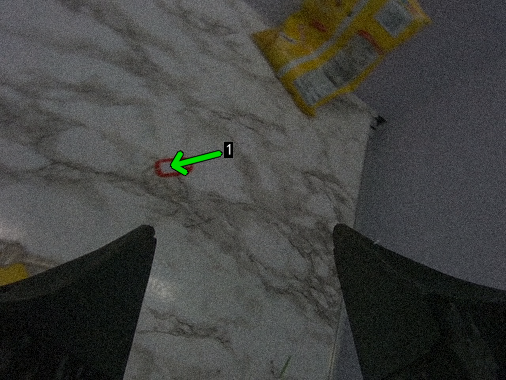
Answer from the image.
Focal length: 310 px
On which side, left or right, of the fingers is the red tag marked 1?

left

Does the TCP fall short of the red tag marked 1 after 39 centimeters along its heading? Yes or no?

no

